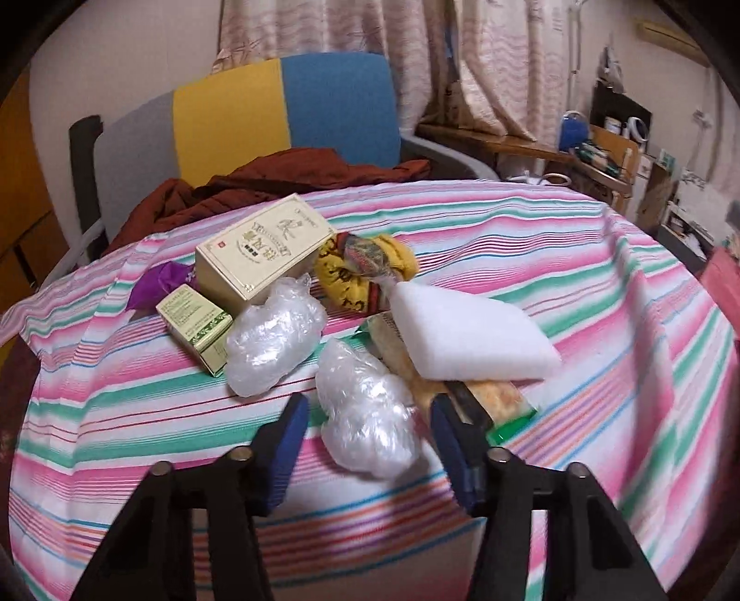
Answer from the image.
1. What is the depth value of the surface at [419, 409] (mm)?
125
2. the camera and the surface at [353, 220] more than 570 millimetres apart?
no
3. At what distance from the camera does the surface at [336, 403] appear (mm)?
120
